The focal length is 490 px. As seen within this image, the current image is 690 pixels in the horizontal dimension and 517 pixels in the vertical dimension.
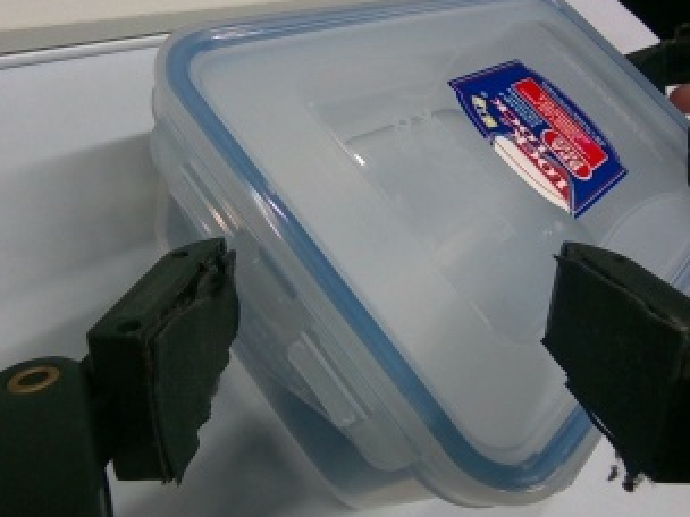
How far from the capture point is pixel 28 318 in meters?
0.133

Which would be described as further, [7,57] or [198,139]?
[7,57]

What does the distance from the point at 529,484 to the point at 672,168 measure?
16.0 cm

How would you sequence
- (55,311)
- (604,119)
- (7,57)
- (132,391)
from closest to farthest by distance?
(132,391), (55,311), (7,57), (604,119)

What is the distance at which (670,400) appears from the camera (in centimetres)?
6.9

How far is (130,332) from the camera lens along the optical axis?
0.222 ft

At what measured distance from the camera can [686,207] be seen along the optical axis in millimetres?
191

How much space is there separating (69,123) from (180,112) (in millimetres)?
93

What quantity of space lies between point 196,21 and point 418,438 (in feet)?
0.620

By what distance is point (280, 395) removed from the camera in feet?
0.462

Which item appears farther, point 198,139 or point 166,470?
point 198,139

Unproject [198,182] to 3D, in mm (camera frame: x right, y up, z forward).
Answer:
(-31, 16, 103)

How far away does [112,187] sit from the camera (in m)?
0.163

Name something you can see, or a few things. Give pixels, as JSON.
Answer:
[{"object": "container", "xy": [409, 214]}]

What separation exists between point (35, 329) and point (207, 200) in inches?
2.78

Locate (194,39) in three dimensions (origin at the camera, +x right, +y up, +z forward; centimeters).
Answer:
(-3.7, 5.3, 12.0)

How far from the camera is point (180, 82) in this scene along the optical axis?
0.106 meters

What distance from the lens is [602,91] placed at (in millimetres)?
212
